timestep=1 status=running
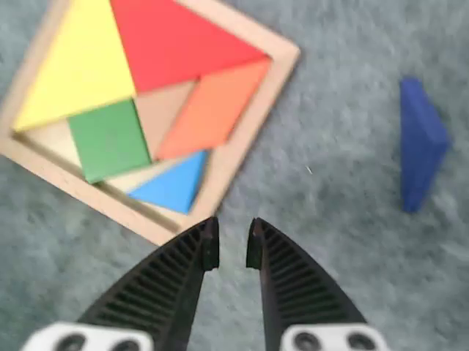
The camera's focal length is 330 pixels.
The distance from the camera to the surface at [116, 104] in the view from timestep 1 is 0.171 meters.
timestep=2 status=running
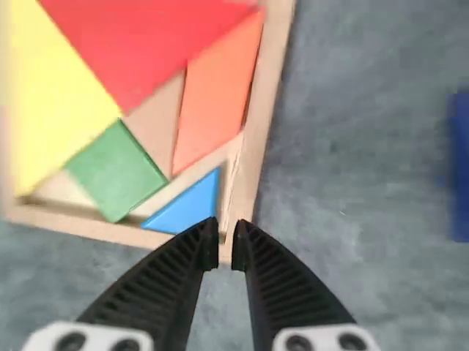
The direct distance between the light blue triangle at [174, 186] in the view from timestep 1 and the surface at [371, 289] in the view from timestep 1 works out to 0.116 meters.
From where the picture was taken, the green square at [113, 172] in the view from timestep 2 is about 0.153 meters away.
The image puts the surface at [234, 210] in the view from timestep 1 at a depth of 0.178 meters.
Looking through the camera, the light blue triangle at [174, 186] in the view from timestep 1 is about 0.172 meters away.
